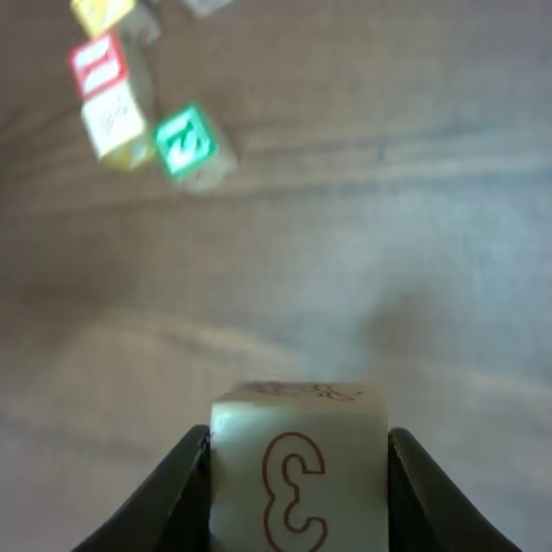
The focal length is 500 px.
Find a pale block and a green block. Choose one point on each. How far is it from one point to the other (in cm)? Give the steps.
Pale block: pixel (296, 431), depth ≈ 8.3 cm
Green block: pixel (184, 137), depth ≈ 25.0 cm
Difference across the image ≈ 11.0 cm
Depth difference = 25.0 − 8.3 = 16.7 cm
Total distance = √(difference across the image² + depth difference²) = √(11.0² + 16.7²) = 20.0 cm
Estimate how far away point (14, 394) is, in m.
0.302
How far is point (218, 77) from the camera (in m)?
0.280
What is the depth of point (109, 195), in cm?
29.3
